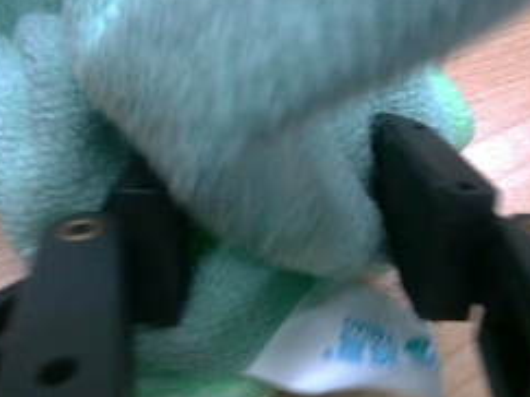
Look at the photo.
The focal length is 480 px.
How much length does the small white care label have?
About 3.0 centimeters.
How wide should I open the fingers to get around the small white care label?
About 1.8 centimeters.
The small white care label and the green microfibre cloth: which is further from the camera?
The small white care label.
